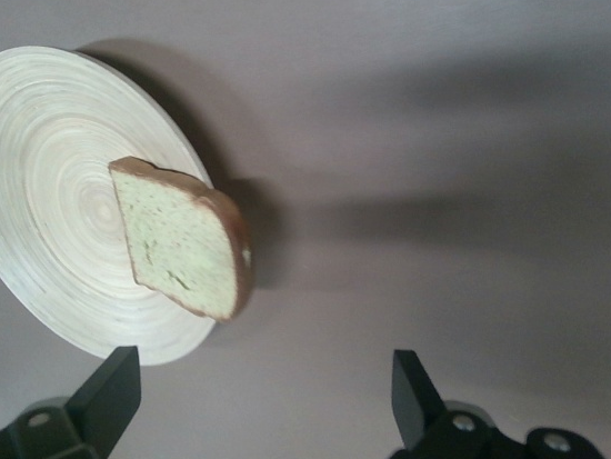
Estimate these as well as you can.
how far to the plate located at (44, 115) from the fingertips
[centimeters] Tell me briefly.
32.8 cm away.
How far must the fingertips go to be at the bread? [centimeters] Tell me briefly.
Around 17.3 cm, I'd say.
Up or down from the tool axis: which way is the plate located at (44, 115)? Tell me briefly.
Go up.
